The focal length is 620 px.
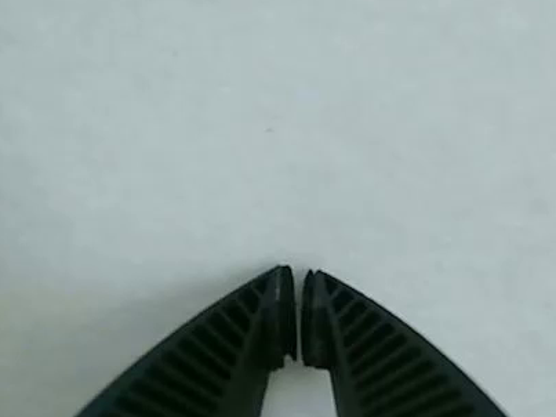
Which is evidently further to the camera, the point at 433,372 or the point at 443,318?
the point at 443,318

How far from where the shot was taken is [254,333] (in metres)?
0.109

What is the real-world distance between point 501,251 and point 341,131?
4.9cm

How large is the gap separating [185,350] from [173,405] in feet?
0.039

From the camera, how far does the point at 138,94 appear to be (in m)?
0.138

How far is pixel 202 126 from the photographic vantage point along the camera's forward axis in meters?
0.140

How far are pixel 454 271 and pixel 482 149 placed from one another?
0.030 meters

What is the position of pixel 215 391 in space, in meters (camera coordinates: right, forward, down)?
(-0.009, 0.097, 0.028)

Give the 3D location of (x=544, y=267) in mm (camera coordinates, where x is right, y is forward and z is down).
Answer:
(65, 148, 14)

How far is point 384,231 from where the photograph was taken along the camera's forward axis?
14.5 centimetres

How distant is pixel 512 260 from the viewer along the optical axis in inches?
5.80

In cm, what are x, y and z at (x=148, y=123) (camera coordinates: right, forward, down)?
(-2.8, 13.9, -1.8)

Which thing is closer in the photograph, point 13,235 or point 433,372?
point 433,372

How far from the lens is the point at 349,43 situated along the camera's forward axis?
0.140 m

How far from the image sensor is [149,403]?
0.093m

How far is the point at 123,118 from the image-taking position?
139mm

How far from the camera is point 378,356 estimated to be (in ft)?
0.324

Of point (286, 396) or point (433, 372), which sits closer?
point (433, 372)

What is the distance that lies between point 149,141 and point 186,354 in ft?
0.178

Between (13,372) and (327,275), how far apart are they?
7.5cm

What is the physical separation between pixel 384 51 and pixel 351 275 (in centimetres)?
5.2
